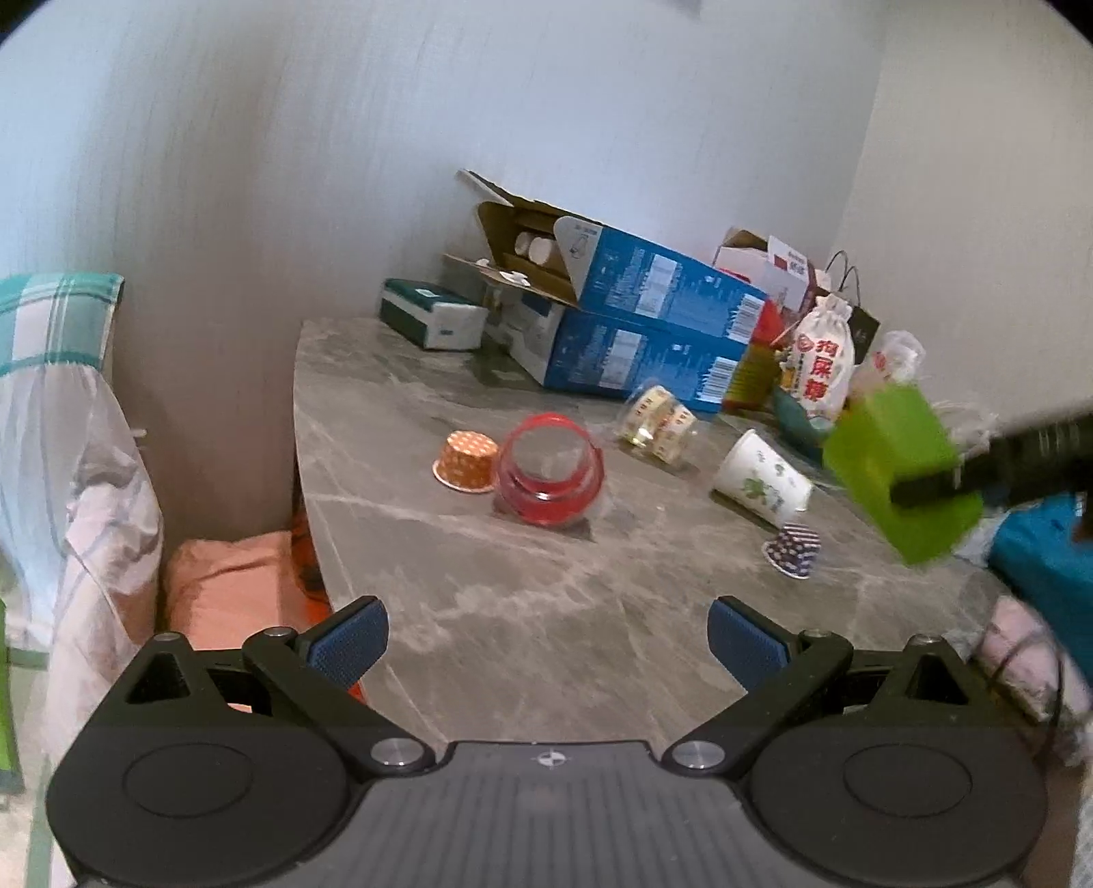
Using column numbers that increase to the right, is the column of the small purple cup @ (793, 550) the smaller number compared with the orange dotted cup @ (468, 462)?
=> No.
If this photo were mirrored horizontally, would the orange dotted cup @ (468, 462) appear to the right or left of the green cup @ (902, 472)?
=> Right.
If a robot cleared objects in order of distance from the camera, nearest first, would the small purple cup @ (793, 550) be cleared before the green cup @ (902, 472)?
=> No.
Panning which way, left or right, would be a mistake if you want the small purple cup @ (793, 550) centred in the shot?
=> Left.
With depth measured from the camera, does `depth(the orange dotted cup @ (468, 462)) < depth(the green cup @ (902, 472))` hold?
=> No.
